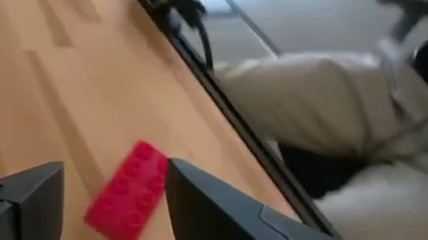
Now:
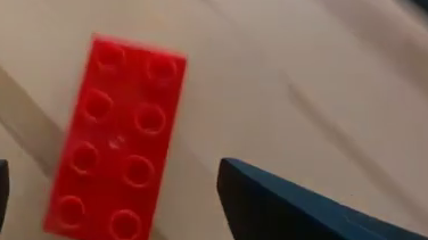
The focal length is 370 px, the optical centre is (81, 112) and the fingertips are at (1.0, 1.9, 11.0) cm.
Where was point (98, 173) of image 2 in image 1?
[118, 205]
